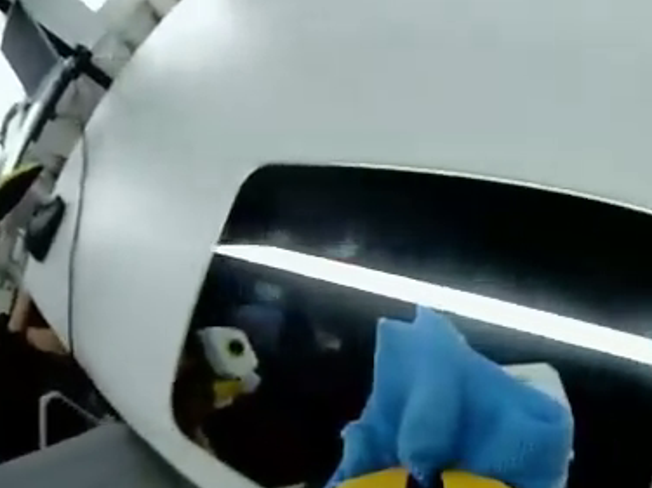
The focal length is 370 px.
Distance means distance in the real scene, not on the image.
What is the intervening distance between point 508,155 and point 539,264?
0.184 ft

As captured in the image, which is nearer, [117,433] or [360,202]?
[360,202]

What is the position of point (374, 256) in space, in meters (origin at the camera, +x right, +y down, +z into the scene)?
(0.021, 0.005, 0.155)

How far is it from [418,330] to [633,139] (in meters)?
0.137

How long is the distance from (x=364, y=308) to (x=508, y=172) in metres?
0.087

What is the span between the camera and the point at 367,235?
16.1 centimetres

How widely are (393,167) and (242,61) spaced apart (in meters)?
0.214

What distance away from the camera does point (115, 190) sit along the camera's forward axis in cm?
33.3

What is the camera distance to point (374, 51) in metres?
0.220

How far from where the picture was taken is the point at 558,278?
0.115 meters

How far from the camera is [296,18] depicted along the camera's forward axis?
0.295 m

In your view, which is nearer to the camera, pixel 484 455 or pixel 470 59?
pixel 484 455

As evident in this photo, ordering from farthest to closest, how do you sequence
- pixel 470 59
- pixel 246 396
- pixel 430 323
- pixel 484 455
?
1. pixel 470 59
2. pixel 246 396
3. pixel 430 323
4. pixel 484 455

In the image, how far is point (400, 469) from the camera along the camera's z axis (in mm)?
91

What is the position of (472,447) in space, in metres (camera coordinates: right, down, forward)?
(0.041, 0.060, 0.089)

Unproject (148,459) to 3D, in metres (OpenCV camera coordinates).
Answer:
(-0.124, 0.129, 0.188)

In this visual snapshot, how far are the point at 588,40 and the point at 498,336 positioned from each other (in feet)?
0.615

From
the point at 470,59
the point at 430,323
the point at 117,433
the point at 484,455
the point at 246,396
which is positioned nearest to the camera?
the point at 484,455

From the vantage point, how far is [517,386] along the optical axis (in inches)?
3.76

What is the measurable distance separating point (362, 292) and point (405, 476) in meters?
0.080

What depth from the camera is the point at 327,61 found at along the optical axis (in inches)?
9.35

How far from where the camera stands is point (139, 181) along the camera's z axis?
0.305 metres
